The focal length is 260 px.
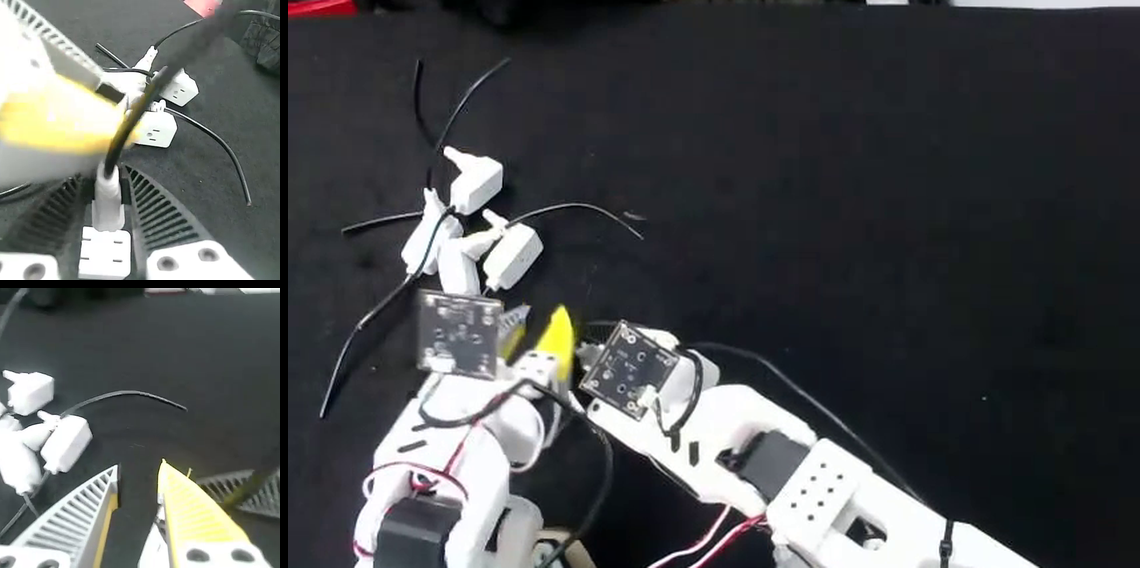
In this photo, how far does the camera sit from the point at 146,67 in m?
0.281

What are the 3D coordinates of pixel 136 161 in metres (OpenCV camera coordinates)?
(-0.004, 0.020, 0.253)

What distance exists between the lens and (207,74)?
38.3 centimetres

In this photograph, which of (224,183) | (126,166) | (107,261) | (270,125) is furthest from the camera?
(270,125)

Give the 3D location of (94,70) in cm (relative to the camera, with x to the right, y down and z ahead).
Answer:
(-2.0, -3.0, 11.4)

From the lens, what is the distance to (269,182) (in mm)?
282

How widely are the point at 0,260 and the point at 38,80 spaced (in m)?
0.050

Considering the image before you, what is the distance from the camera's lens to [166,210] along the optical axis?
9.9 cm

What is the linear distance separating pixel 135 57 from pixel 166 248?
32.0 centimetres

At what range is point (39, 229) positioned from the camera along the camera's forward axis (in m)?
0.087

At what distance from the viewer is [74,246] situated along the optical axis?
0.088m

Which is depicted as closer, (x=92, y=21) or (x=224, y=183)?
(x=224, y=183)

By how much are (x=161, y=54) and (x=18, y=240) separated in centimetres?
35.0

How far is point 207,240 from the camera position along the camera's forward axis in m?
0.086

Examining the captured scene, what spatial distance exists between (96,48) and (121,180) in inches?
11.01

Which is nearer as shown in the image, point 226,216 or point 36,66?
point 36,66

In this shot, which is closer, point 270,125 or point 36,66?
point 36,66

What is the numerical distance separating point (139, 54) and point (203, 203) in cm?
22.7

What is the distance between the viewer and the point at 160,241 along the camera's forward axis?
87 mm

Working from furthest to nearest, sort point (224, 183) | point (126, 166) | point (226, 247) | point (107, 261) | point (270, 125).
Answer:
point (270, 125) → point (224, 183) → point (226, 247) → point (107, 261) → point (126, 166)

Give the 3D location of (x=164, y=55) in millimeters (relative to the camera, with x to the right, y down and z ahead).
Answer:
(36, -123, 386)

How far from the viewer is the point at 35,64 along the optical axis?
0.216 feet

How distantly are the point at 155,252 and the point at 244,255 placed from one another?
17.5 cm
